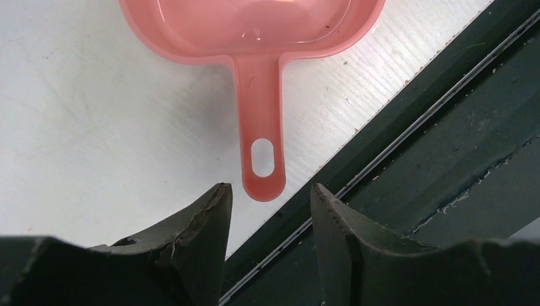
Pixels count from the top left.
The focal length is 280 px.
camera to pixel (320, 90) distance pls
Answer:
18.6 cm.
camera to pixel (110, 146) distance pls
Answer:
20.2 cm.
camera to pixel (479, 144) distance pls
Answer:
20.2 cm.
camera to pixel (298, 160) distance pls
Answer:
20.5 cm.
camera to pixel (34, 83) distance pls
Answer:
18.5 cm.
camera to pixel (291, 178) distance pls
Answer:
21.1 cm.
